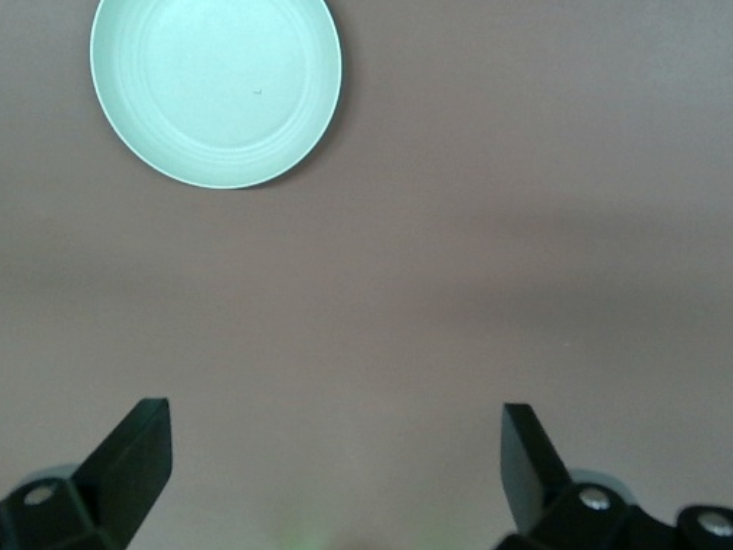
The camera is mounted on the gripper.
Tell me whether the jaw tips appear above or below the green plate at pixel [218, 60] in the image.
Below

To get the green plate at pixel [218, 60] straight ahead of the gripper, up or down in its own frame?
Up

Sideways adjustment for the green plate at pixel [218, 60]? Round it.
0.14 metres to the left

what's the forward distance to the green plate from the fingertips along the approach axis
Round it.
Around 0.38 metres

